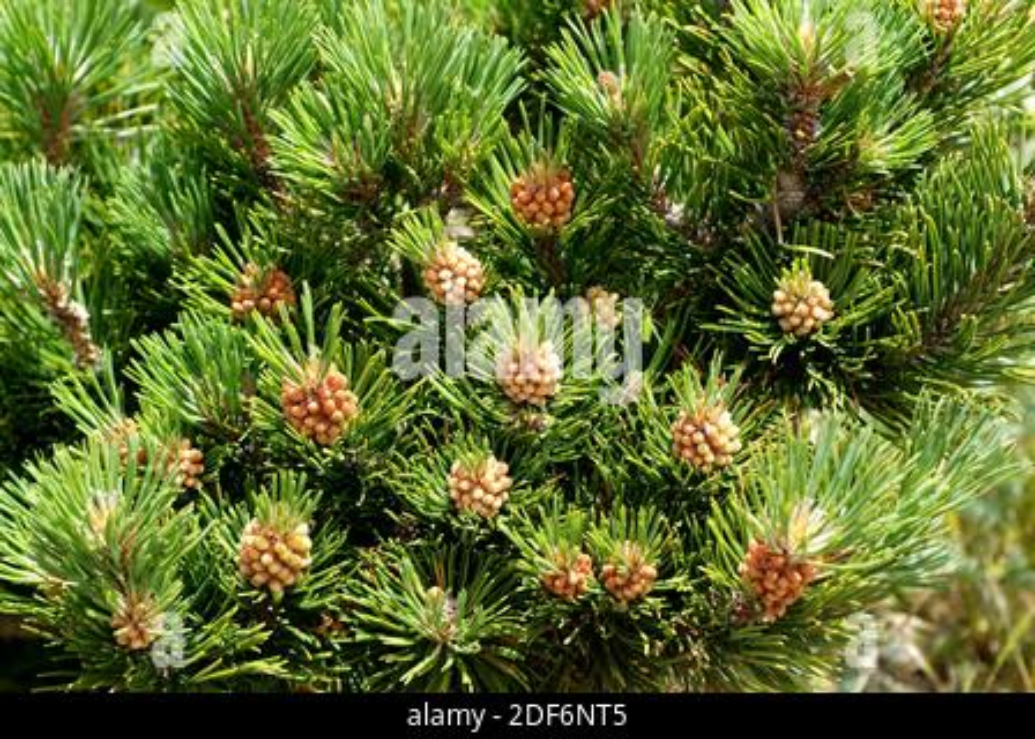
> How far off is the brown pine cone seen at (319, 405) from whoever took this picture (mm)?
It's 843 mm away.
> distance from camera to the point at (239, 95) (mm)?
That's 910 mm.
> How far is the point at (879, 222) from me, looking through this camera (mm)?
I'd say 896 mm.
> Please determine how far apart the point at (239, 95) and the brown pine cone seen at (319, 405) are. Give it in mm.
About 145 mm, straight-line.
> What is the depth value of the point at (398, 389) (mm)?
That's 890 mm.
